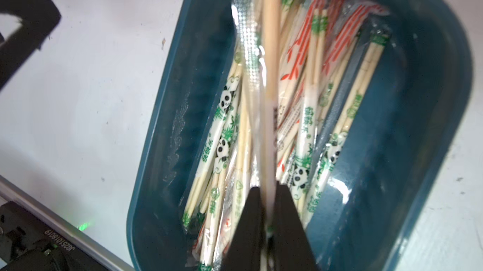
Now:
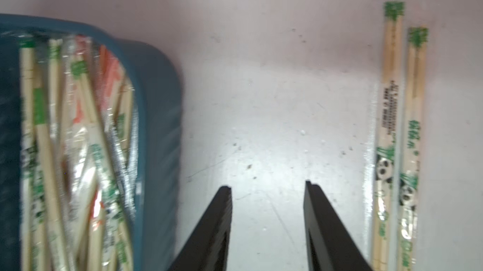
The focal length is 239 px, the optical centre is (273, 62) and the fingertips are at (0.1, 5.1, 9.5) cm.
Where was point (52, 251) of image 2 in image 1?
[234, 199]
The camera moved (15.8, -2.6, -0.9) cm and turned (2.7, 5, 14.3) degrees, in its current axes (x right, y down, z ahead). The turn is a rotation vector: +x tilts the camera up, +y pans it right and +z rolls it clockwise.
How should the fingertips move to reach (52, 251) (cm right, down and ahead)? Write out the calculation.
Same point in image 1: (234, 199)
Lens distortion: small
Without the rotation = (234, 199) rotated by (-2.7, -5, -14.3) degrees = (249, 224)
Parallax in x = 249 − 52 = 197 px
Pixels from centre = 249 − 273 = -24 px
Depth = (focal length × move right − pixels from centre × move ahead) ÷ parallax = (239 × 15.8 − (-24) × (-0.9)) ÷ 197 = (3776.2 − 21.6) ÷ 197 = 3754.6 ÷ 197 = 19.1 cm
Right of the camera ≈ -17.7 cm
Down from the camera ≈ 14.1 cm
From the fingertips = (right, down, depth) − fingertips = (-17.7, 14.1, 19.1) − (0.1, 5.1, 9.5) = (-17.8, 9.0, 9.6) cm
Between the fingers? no
